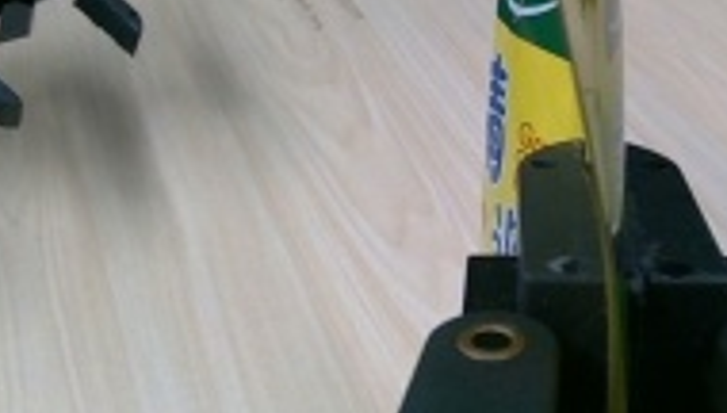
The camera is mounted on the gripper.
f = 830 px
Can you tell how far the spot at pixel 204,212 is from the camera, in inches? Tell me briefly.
The spot at pixel 204,212 sits about 17.6 inches away.
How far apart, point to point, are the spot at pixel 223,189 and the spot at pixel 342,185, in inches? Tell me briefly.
I'd say 2.5 inches.
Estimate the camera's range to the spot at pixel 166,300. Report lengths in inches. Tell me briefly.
16.4 inches, roughly.
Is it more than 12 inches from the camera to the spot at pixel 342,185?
Yes.
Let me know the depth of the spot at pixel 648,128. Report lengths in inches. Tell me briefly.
About 16.1 inches.
